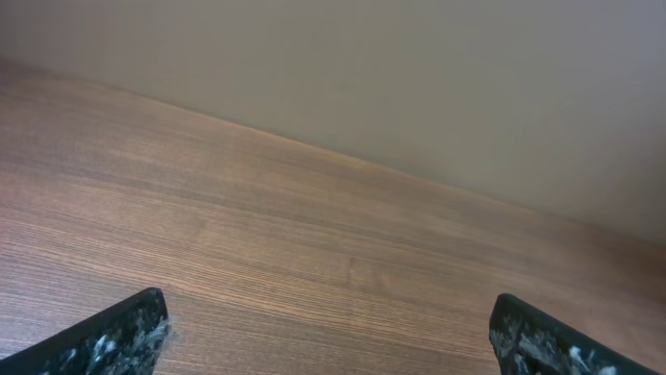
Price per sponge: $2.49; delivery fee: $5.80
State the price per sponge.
$2.49

how much further is the plain wall at (x=417, y=72) than the spot at (x=362, y=282) from the cam
In cm, please.
21.1

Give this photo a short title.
Empty wooden surface by a plain wall

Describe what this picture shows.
An empty brown wood-grain surface meets a plain greyish wall, with two dark, speckled gripper fingers at the bottom corners.

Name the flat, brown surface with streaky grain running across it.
a wood-grain surface

